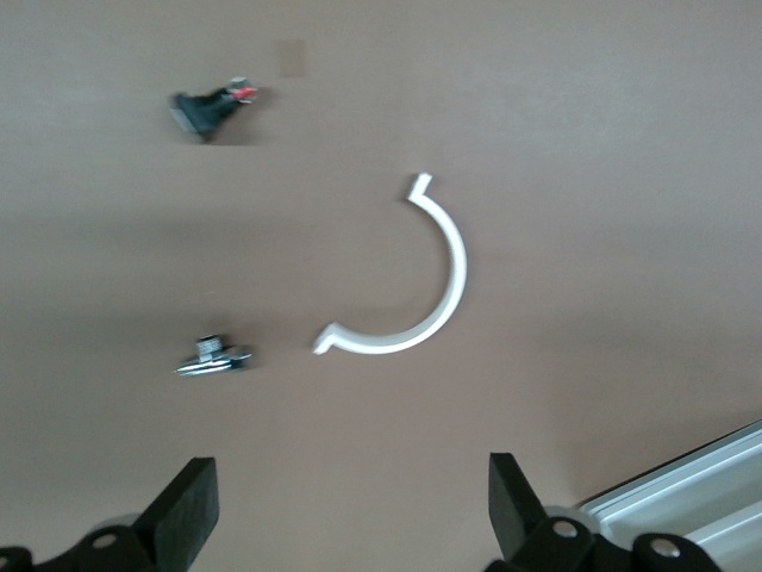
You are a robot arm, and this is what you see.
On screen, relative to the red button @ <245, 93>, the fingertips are lower.
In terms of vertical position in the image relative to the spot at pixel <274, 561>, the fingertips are further up.
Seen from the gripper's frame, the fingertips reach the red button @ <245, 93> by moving 10.5 centimeters to the left, 20.6 centimeters up and 23.3 centimeters forward.
